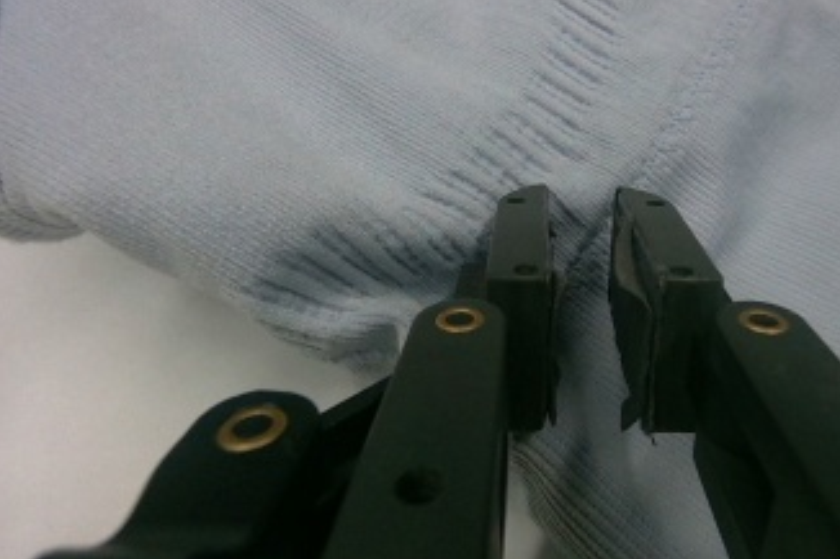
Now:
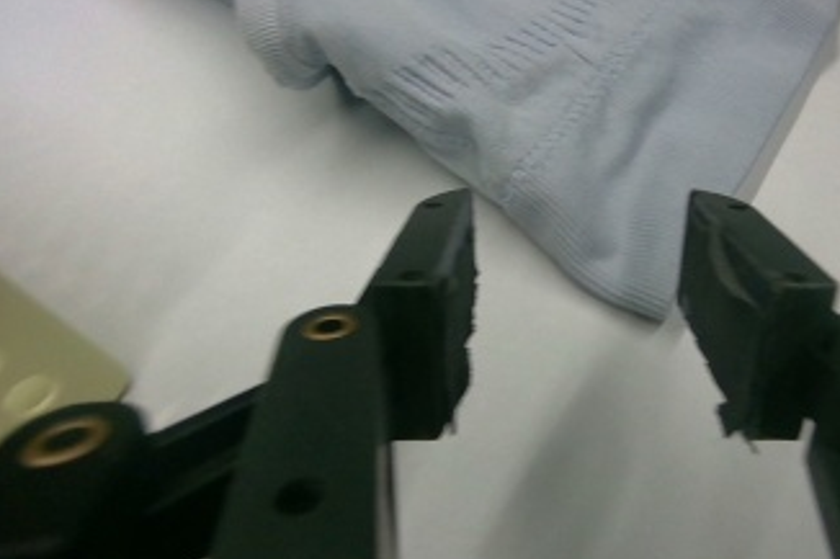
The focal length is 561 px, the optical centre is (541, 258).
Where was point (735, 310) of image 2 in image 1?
on the gripper
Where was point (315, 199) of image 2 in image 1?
[131, 348]
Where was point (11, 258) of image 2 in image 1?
out of view
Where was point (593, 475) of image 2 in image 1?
out of view
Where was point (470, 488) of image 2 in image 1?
out of view
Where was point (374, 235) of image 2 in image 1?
hidden
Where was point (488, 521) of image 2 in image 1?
out of view
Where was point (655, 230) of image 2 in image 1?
hidden
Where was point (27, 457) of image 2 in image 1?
on the gripper
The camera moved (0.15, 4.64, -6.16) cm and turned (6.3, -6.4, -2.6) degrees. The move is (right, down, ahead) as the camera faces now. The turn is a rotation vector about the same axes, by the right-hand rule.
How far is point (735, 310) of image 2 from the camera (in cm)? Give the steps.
In image 1: it moves with the camera, so can't triangulate
Estimated depth ≈ 8.4 cm
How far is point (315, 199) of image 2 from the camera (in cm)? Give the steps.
In image 1: (131, 348)
Lens distortion: small
With the camera's turn undone = (131, 348) rotated by (-6.3, 6.4, 2.6) degrees = (208, 387)
Shift in y = 387 - 199 = 188 px
Pixels from centre = 387 - 258 = 129 px
Depth = (focal length · move down - pixels from centre · move ahead) / shift = (561 · 4.64 - 129 · (-6.16)) / 188 = (2603.04 - (-794.64)) / 188 = 3397.68 / 188 = 18.1 cm
